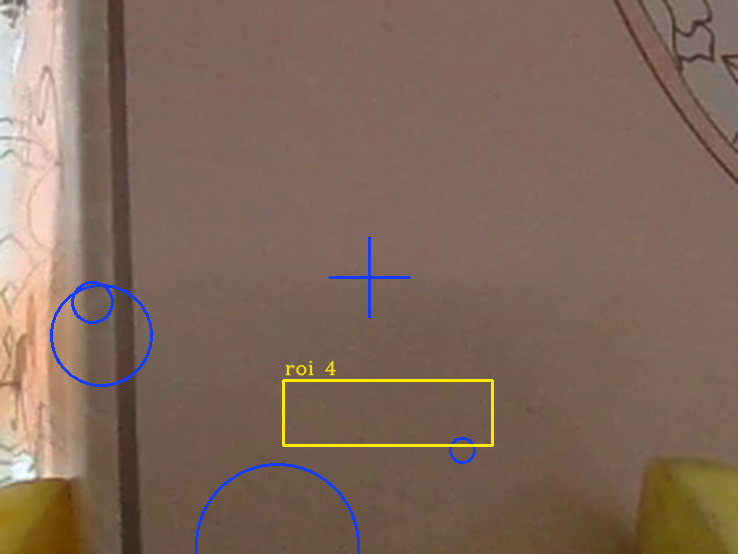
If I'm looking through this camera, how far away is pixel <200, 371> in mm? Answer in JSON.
{"estimate_mm": 87}

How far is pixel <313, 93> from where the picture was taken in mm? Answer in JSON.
{"estimate_mm": 98}

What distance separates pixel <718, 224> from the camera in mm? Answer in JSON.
{"estimate_mm": 114}

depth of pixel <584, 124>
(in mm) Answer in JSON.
{"estimate_mm": 110}

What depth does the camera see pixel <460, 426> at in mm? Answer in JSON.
{"estimate_mm": 94}

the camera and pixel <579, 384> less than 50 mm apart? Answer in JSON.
{"estimate": false}

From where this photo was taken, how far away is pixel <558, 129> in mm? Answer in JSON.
{"estimate_mm": 109}

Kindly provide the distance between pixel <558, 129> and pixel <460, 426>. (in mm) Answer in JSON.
{"estimate_mm": 35}

